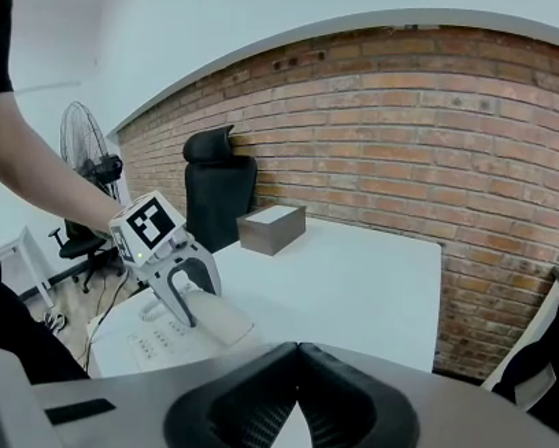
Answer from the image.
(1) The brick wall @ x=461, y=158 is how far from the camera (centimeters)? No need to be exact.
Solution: 49 centimeters
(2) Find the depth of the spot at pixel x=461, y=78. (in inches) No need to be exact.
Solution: 16 inches
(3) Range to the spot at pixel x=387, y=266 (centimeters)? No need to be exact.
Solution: 50 centimeters
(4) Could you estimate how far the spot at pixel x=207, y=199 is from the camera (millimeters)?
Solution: 1048 millimeters
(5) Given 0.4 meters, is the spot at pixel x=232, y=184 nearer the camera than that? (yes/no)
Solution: no
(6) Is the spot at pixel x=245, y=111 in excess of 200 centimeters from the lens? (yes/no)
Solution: no
